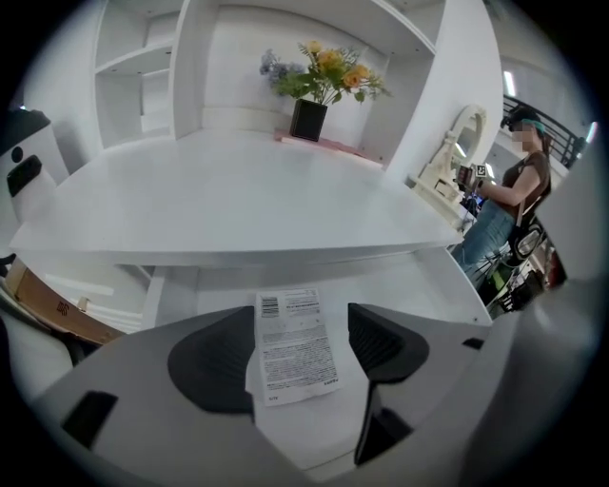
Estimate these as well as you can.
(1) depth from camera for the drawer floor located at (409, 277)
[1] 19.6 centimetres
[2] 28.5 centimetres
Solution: 2
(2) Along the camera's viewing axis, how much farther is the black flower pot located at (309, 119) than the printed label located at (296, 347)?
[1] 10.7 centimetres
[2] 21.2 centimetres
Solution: 2
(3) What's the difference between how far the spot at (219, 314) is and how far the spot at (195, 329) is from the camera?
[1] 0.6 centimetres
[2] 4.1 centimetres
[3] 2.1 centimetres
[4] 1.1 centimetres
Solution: 3
